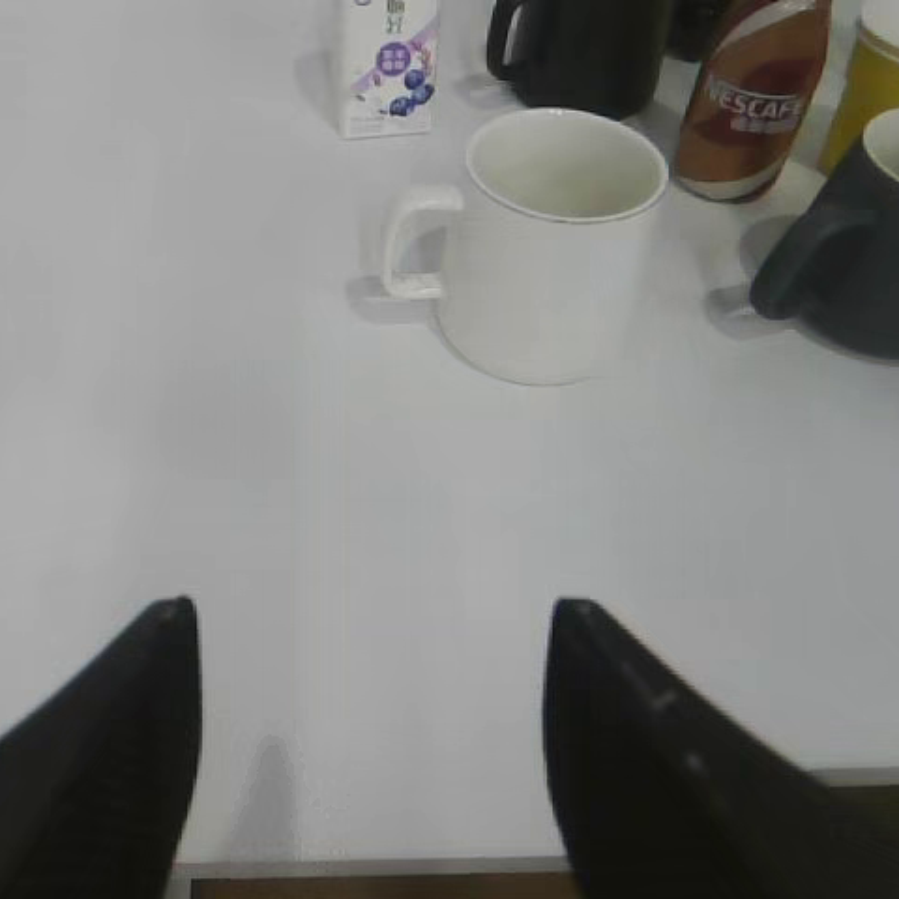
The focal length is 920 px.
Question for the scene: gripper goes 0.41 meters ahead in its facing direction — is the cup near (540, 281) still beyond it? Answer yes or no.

No.

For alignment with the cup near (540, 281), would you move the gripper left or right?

right

